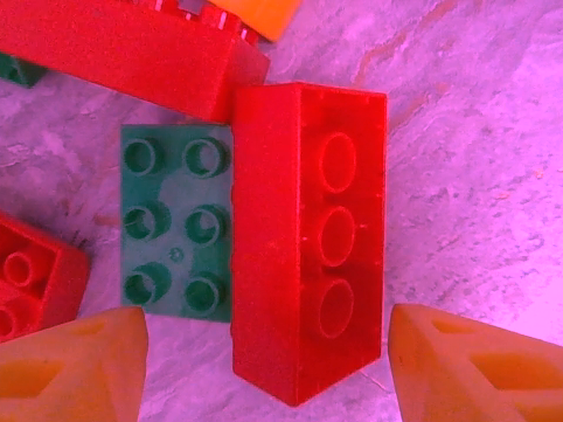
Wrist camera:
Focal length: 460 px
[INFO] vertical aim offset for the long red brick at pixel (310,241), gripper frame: Up: 0.6 in
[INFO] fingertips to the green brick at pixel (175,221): Left: 0.9 in, up: 0.4 in, forward: 1.0 in
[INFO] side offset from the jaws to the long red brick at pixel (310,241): Right: 0.4 in
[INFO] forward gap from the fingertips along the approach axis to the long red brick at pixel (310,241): 0.4 in
